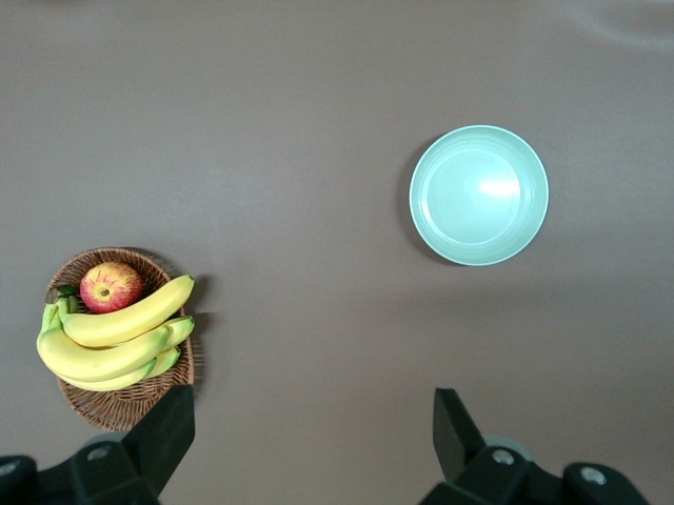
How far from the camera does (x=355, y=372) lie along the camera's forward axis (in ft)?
2.048

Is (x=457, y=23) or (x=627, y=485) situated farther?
(x=457, y=23)

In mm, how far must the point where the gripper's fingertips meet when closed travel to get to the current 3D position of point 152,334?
441

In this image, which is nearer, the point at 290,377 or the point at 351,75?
the point at 351,75

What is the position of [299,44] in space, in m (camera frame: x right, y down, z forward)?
(-0.058, -0.304, 0.581)

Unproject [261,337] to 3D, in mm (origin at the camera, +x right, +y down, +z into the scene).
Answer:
(-119, 122, 619)

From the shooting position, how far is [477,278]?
2.007 feet

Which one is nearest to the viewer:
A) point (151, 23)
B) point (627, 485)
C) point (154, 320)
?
point (627, 485)

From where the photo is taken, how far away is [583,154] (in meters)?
0.596

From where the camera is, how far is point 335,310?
0.616 meters

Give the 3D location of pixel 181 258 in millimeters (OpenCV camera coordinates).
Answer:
(-237, 2, 607)

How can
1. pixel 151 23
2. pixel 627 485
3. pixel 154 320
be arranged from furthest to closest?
pixel 151 23
pixel 154 320
pixel 627 485

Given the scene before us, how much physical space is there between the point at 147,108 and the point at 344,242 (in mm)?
345

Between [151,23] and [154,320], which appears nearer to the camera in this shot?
[154,320]

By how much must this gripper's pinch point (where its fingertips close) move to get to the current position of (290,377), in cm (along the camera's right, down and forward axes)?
(-6.7, 12.2, 46.1)

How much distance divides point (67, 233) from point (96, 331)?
0.587ft

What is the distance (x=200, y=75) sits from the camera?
0.584 meters

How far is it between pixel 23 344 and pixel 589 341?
2.841 feet

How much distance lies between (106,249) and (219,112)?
254 mm

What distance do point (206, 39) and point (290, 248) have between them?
1.058 feet

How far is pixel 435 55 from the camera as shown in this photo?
0.583 meters

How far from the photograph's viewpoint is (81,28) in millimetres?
577

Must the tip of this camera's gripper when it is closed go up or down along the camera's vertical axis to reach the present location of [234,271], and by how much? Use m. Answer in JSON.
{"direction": "up", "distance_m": 0.040}

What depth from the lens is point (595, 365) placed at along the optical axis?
625 millimetres

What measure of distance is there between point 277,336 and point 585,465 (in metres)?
0.547

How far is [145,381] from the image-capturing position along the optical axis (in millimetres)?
615

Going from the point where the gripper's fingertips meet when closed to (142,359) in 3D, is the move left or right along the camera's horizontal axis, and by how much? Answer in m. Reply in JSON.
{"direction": "left", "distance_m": 0.245}
